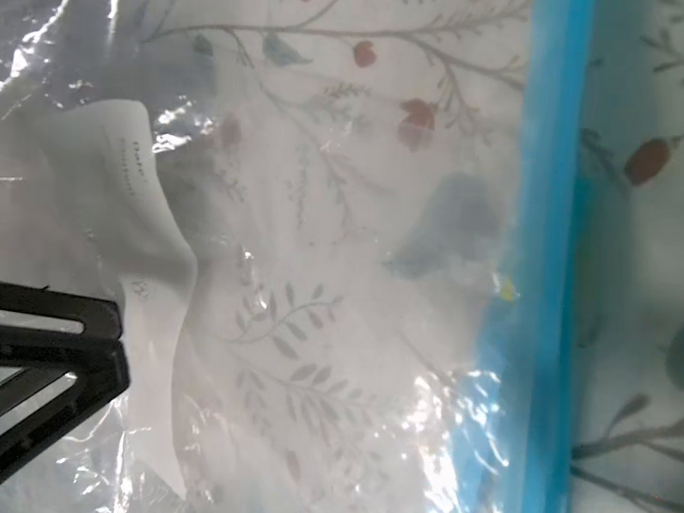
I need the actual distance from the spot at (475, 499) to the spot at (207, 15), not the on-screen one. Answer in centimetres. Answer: 16.1 centimetres
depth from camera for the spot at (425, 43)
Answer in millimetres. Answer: 134 millimetres
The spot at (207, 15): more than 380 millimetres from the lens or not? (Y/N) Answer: N
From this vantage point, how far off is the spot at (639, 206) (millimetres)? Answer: 102 millimetres
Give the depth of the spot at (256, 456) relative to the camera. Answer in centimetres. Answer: 19.4 centimetres
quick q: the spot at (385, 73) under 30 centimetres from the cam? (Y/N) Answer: Y
